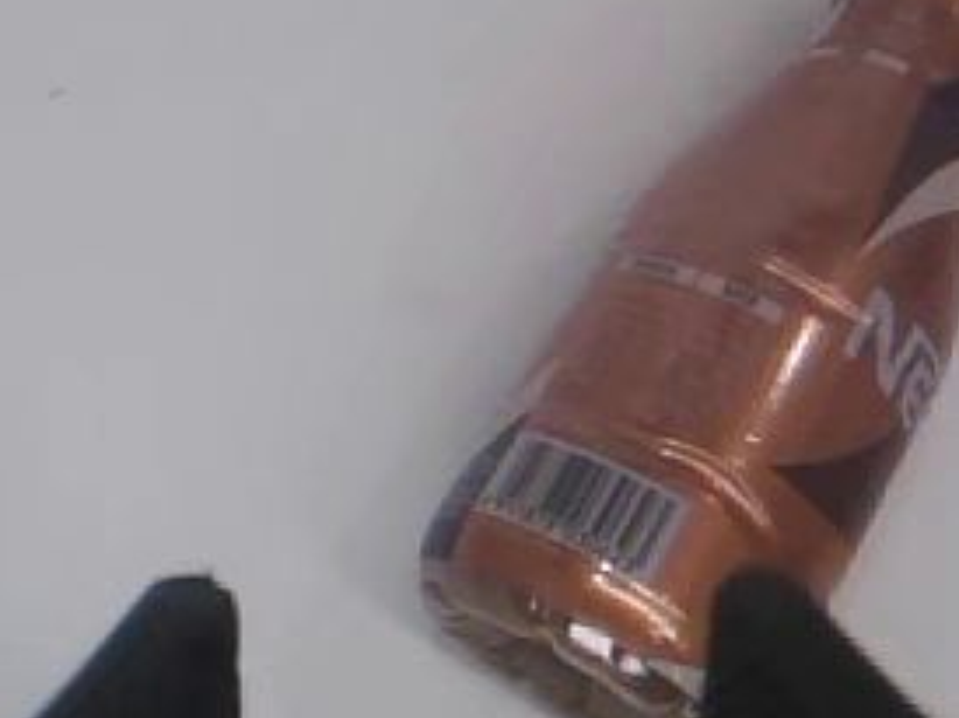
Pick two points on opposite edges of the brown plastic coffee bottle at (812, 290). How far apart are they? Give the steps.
Physical size ≈ 5.2 cm
Edges: (652, 187), (943, 375)
Size in pixels = √((943 − 652)² + (375 − 187)²) = 346 px
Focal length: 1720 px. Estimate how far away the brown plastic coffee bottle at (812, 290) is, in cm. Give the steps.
Distance from the camera = focal length × physical size / size in pixels = 1720 × 5.2 / 346 = 25.8 cm
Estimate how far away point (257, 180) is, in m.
0.31
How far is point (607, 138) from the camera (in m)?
0.32
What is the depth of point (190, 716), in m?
0.10
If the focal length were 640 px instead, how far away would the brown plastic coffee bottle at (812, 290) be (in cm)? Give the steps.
Distance from the camera = focal length × physical size / size in pixels = 640 × 5.2 / 346 = 9.6 cm
